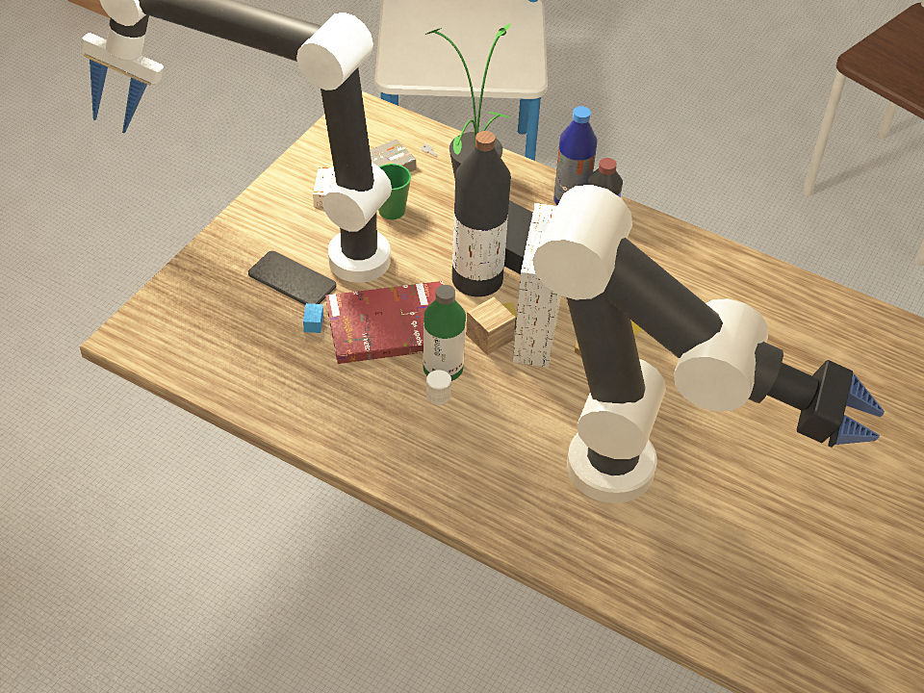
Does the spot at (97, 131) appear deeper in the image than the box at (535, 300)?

yes

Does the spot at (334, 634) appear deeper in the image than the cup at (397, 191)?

yes

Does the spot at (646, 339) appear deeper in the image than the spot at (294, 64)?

no

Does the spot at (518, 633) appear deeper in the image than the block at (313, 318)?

yes

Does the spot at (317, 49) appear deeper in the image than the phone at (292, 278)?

no

